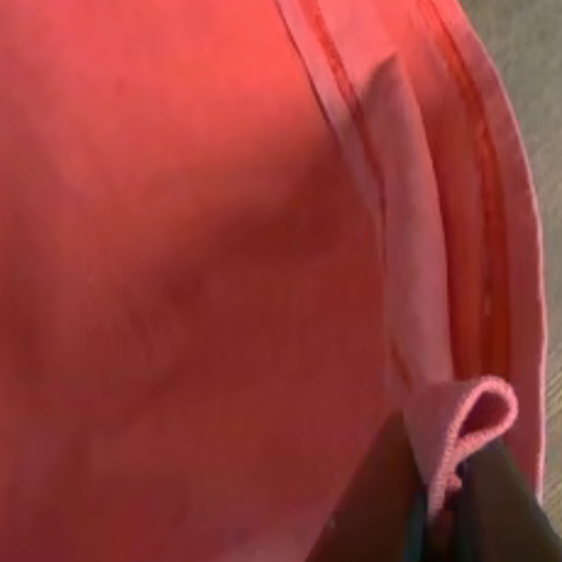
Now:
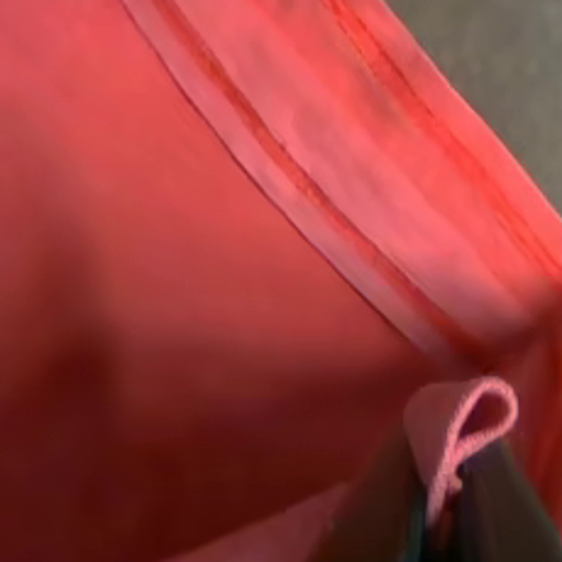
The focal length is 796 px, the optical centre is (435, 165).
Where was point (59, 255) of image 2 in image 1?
[173, 138]
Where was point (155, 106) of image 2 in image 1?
[269, 39]
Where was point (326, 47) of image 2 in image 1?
[405, 19]
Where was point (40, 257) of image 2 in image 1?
[158, 137]
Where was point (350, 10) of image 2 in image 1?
out of view
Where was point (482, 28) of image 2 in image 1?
[523, 27]
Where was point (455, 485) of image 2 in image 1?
on the gripper
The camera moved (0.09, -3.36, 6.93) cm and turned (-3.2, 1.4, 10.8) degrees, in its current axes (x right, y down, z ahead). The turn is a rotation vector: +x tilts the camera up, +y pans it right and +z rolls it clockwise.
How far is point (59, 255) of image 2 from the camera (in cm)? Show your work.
Match in image 1: (173, 138)
Lens distortion: small
Corrected for the turn = (173, 138) rotated by (3.2, -1.4, -10.8) degrees = (146, 145)
Shift in y = 145 - 255 = -110 px
Pixels from centre = 145 - 165 = -20 px
Depth = (focal length * move down - pixels from centre * move ahead) / shift = (796 * (-3.36) - (-20) * 6.93) / (-110) = (-2674.56 - (-138.6)) / (-110) = -2535.96 / (-110) = 23.1 cm
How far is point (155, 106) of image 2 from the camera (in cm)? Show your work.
Match in image 1: (269, 39)
Lens distortion: small
Corrected for the turn = (269, 39) rotated by (3.2, -1.4, -10.8) degrees = (222, 28)
Shift in y = 28 - 106 = -78 px
Pixels from centre = 28 - 165 = -137 px
Depth = (focal length * move down - pixels from centre * move ahead) / shift = (796 * (-3.36) - (-137) * 6.93) / (-78) = (-2674.56 - (-949.41)) / (-78) = -1725.15 / (-78) = 22.1 cm
